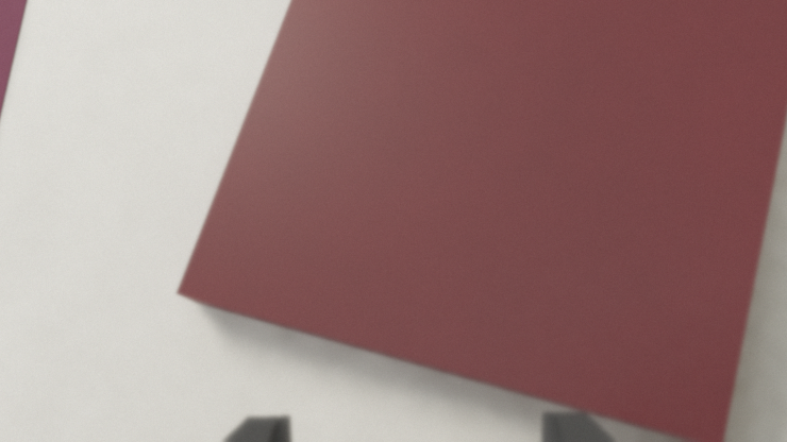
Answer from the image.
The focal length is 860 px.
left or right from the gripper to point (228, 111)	left
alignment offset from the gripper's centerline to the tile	right: 1 inch / up: 1 inch
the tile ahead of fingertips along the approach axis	2 inches
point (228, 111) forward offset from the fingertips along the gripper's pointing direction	3 inches
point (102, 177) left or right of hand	left
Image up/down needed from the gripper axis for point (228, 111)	up
